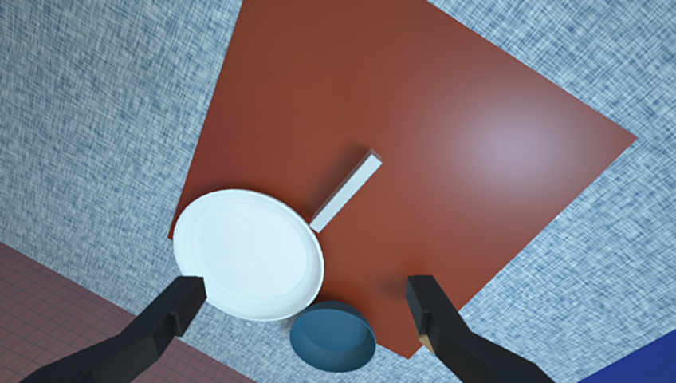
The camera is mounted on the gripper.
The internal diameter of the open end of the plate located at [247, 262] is 7.5 in.
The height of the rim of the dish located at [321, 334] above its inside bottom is 0.9 in.
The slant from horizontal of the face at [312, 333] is 0 degrees.
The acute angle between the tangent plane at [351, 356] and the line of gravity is 31 degrees.
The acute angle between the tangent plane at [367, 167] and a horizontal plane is 1 degree.
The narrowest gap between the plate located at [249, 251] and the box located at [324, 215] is 0.3 in.
